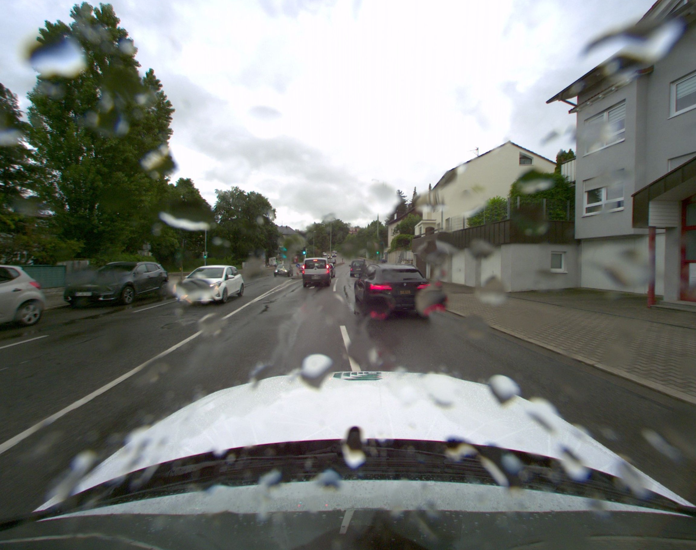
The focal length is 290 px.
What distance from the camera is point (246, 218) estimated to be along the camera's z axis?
210 ft

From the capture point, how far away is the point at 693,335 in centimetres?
552

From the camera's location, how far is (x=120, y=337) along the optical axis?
21.1 feet

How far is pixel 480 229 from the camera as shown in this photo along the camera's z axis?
1580cm

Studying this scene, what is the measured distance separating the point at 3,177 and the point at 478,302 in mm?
20378

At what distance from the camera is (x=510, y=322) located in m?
6.91

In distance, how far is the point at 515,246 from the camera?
13473mm

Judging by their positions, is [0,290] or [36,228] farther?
[36,228]

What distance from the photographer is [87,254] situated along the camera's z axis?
610 inches

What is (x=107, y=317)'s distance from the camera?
353 inches

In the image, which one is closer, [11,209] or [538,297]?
[538,297]

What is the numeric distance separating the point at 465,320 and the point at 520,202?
410 inches

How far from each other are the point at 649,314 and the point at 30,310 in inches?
630

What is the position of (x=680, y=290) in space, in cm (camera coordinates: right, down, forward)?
(976, 44, 844)

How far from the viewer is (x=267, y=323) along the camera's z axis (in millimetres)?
7560

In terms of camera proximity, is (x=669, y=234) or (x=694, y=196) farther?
(x=669, y=234)

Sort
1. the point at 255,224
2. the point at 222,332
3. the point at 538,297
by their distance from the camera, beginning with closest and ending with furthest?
the point at 222,332 < the point at 538,297 < the point at 255,224

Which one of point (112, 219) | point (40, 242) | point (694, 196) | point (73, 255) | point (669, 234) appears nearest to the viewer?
point (694, 196)

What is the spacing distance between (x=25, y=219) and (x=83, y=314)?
6.91 meters

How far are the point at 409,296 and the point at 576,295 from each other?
8376 millimetres

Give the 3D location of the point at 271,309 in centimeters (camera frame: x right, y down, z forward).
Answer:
(-252, 113, 986)

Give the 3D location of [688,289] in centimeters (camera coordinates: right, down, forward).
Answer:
(981, 39, 827)

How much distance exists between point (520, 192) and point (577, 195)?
2419 mm
